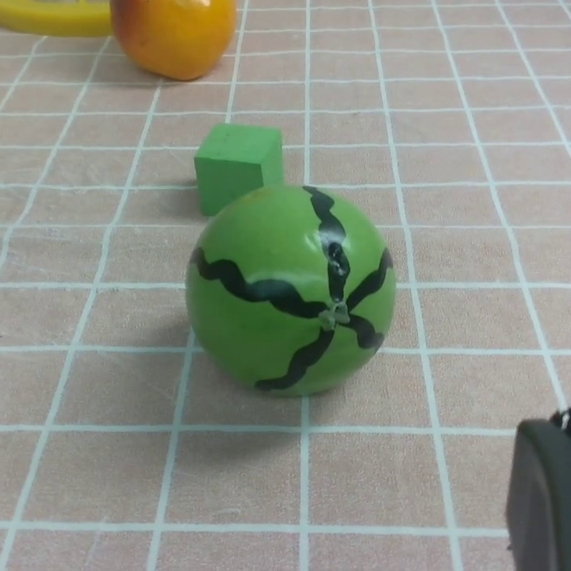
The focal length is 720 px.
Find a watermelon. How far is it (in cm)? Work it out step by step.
Pixel: (289, 268)
Endpoints: (192, 251), (388, 329)
Apparent size = sqrt((388 - 192)**2 + (329 - 251)**2) = 211 px
Physical size ~ 7.3 cm
Depth = focal length * physical size / apparent size = 720 * 7.3 / 211 = 24.9 cm
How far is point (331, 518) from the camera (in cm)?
23.8
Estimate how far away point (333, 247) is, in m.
0.233
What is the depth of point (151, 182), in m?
0.388
